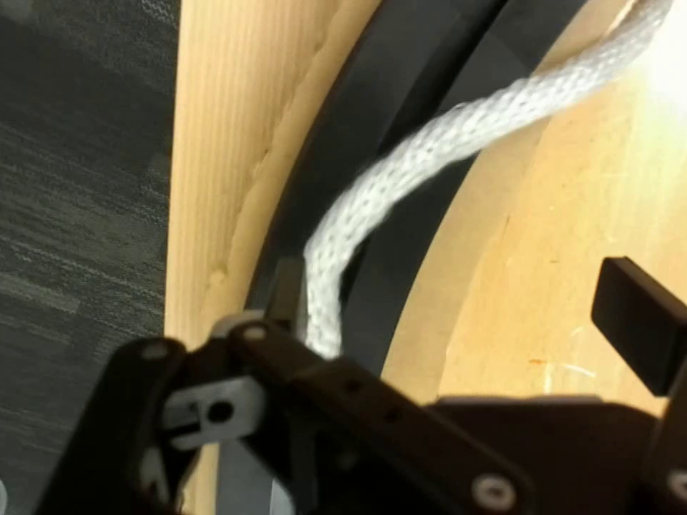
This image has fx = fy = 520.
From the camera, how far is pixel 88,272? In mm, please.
1229 mm
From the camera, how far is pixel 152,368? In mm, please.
102 mm
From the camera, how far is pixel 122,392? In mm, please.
96 mm
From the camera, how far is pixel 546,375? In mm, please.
344 mm
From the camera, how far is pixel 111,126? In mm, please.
1149 mm
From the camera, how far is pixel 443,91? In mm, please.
200 mm
